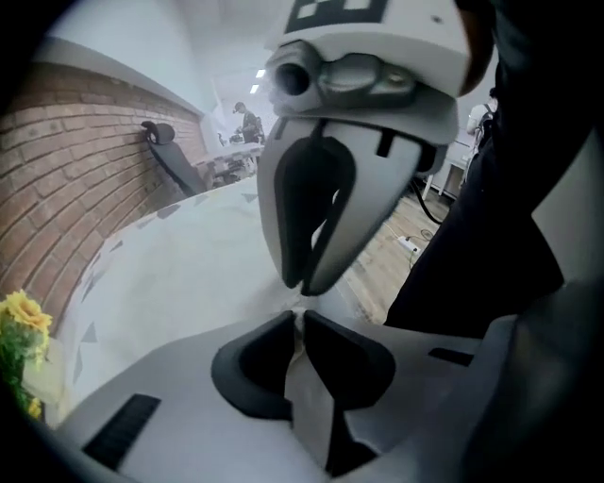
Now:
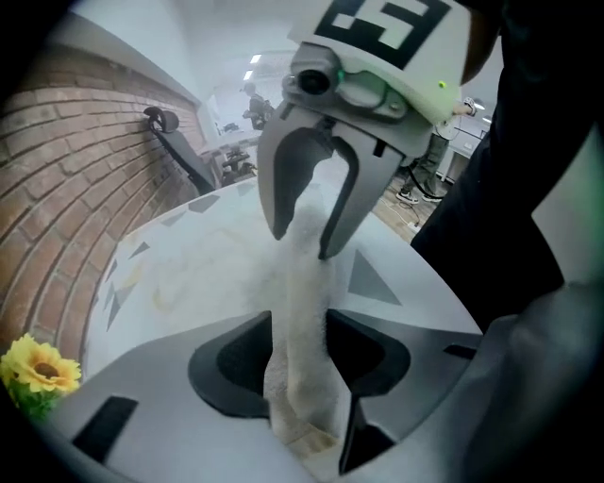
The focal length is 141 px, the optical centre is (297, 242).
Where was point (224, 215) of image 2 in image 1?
[174, 221]
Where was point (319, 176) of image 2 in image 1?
hidden
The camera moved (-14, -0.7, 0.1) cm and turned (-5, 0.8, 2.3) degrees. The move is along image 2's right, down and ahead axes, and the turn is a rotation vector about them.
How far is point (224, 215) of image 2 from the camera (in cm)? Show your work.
In image 1: (174, 221)
Lens distortion: too large to triangulate
Depth by eye: about 24.5 cm
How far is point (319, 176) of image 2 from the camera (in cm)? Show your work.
In image 1: hidden, so can't triangulate
Depth by eye: about 31.0 cm
